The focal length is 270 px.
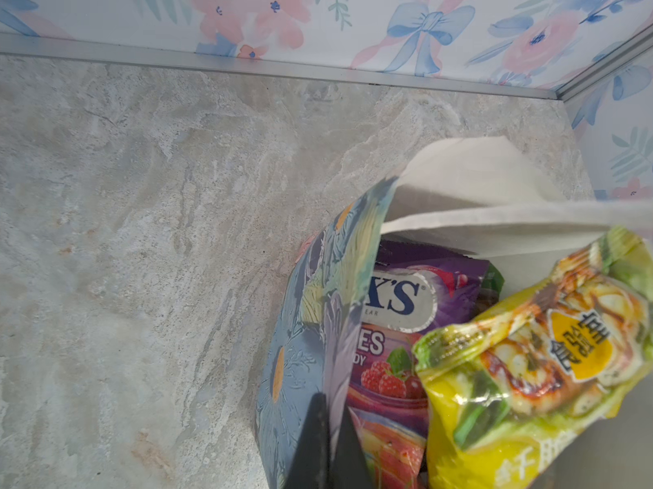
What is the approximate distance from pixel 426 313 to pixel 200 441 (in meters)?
0.275

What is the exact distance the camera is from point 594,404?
0.326 ft

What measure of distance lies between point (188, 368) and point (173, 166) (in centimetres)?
21.0

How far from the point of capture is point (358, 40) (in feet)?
1.383

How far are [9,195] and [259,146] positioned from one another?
24.5cm

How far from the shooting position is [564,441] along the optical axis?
0.322 ft

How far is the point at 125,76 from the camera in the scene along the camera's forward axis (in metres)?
0.325

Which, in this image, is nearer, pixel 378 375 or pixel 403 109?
pixel 378 375

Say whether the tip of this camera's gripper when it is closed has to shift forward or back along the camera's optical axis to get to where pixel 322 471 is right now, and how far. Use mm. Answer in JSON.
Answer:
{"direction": "back", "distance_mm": 31}

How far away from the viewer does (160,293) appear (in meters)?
0.291

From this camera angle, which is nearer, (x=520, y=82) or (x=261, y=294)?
(x=261, y=294)

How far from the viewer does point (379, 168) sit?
42.3 centimetres

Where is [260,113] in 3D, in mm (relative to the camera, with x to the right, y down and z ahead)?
(-88, -163, 373)

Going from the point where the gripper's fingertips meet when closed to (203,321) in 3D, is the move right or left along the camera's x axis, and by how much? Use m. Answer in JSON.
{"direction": "left", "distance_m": 0.134}

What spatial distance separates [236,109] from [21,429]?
0.366 metres

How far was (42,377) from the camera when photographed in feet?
0.808

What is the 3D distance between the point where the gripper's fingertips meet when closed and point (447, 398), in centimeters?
3.9

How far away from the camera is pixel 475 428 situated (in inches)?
3.46

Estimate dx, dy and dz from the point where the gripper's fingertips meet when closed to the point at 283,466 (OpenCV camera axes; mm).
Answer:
(-25, 61, 56)

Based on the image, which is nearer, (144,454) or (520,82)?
(144,454)

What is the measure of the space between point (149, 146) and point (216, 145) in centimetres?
7.0

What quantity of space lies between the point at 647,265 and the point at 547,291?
52 millimetres

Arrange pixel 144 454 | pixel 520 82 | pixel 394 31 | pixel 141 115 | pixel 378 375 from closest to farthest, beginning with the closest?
pixel 378 375 < pixel 144 454 < pixel 141 115 < pixel 394 31 < pixel 520 82

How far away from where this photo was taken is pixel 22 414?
237 millimetres

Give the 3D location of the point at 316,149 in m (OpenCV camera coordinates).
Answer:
(-0.014, -0.125, 0.392)

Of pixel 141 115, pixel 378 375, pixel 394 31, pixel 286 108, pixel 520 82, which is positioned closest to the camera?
pixel 378 375

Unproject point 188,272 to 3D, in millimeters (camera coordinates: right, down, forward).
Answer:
(-151, 29, 303)
